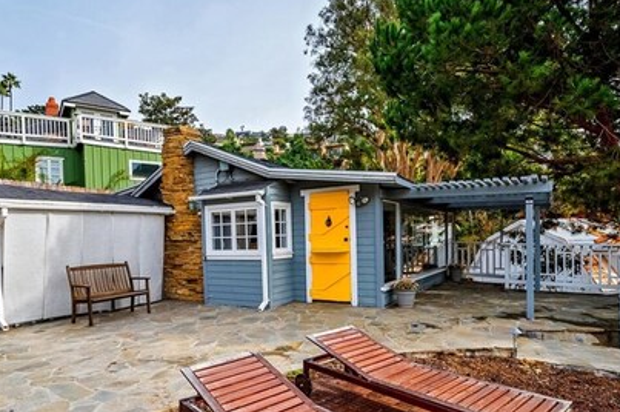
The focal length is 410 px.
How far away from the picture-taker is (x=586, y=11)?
7.51 metres

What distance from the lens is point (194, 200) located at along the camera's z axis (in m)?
9.29

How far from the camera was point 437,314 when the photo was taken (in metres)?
7.15

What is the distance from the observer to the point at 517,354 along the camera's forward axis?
188 inches

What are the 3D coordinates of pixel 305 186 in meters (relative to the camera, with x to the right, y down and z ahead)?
(-0.10, -0.37, 8.90)

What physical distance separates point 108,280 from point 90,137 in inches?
431

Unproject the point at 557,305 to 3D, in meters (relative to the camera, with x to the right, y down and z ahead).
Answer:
(4.74, 1.92, 7.70)

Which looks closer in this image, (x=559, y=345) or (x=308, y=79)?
(x=559, y=345)

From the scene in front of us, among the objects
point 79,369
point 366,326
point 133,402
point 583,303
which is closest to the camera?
point 133,402

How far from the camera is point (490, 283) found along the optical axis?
11.0m

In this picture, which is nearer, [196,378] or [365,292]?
[196,378]

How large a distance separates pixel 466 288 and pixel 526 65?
5.36 m

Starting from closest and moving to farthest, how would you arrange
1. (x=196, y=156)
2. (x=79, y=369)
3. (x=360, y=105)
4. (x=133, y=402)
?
(x=133, y=402), (x=79, y=369), (x=196, y=156), (x=360, y=105)

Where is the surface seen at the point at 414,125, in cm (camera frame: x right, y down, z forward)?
(240, -180, 972)

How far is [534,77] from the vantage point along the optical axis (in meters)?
7.38

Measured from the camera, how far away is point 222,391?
273 cm

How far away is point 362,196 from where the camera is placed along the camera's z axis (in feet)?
26.9

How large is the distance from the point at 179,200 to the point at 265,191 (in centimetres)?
284

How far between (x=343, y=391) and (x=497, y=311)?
4.60 metres

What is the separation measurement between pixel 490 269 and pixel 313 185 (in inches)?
224

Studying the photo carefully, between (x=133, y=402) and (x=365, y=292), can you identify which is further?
(x=365, y=292)

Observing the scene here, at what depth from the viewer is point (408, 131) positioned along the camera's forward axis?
394 inches

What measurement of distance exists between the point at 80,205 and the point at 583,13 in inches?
385
